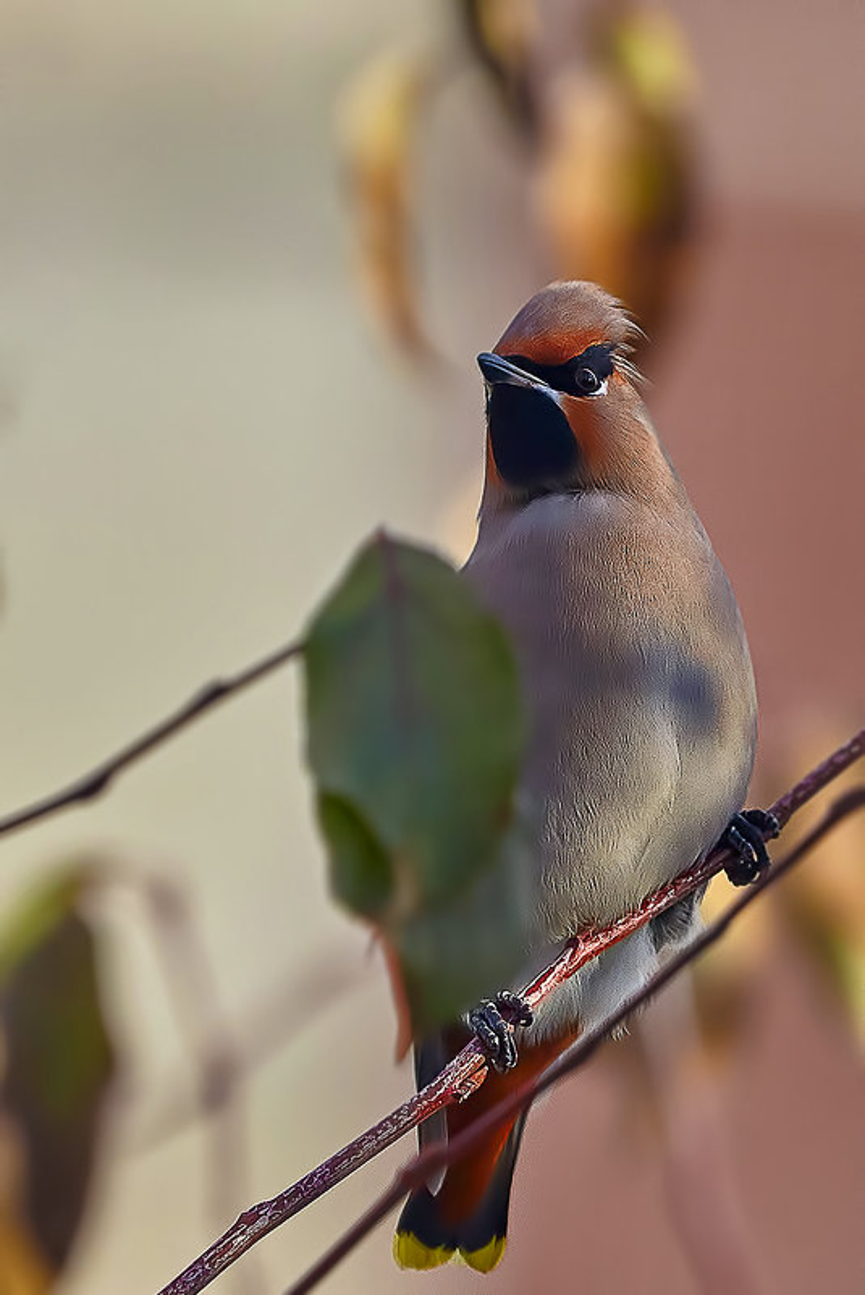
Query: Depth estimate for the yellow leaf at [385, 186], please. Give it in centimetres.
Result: 47.9cm
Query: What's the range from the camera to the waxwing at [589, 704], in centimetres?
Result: 44.4cm
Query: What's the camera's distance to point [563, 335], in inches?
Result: 17.8in
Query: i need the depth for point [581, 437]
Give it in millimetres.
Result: 476mm
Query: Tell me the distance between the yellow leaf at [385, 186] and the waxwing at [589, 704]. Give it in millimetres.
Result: 111mm
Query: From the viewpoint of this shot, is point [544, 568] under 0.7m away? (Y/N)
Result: Y
